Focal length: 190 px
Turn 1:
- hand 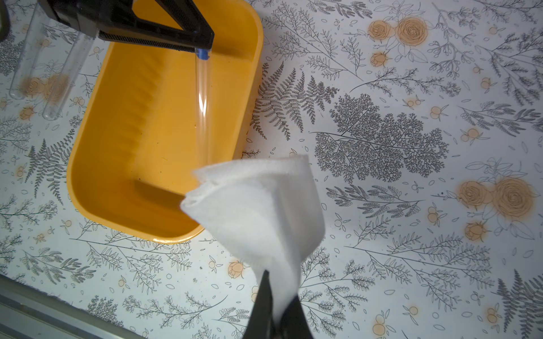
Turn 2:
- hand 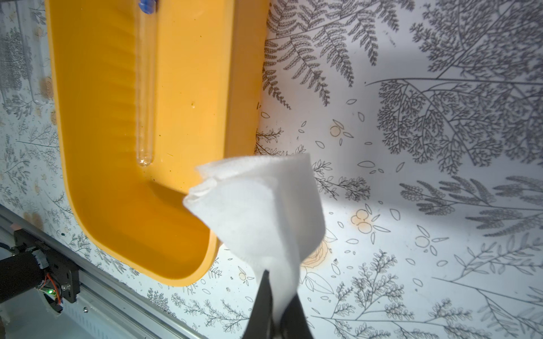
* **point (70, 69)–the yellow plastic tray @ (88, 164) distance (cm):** 7.4
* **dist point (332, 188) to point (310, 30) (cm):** 11.1
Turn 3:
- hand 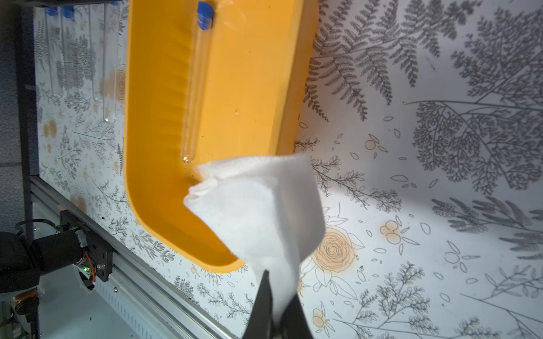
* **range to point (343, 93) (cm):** 15.8
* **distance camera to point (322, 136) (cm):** 16.8
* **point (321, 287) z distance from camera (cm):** 18.2
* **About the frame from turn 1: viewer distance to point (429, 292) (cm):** 20.9
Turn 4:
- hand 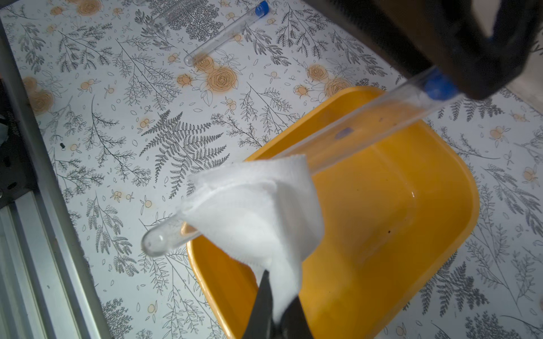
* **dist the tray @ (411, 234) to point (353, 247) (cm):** 6.2
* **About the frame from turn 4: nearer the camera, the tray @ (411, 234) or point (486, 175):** tray @ (411, 234)
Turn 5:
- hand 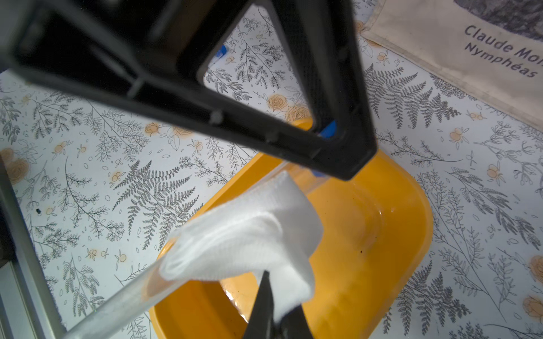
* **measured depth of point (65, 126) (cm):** 30.7
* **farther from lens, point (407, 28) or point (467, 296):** point (407, 28)
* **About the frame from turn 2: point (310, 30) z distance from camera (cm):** 13.8
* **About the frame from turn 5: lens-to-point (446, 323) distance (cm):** 19.4
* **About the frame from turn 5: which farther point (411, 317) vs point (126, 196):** point (126, 196)
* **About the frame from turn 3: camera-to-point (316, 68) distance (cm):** 16.6
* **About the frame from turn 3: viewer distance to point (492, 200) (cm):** 12.5
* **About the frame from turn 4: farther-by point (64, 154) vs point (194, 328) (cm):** 5.5
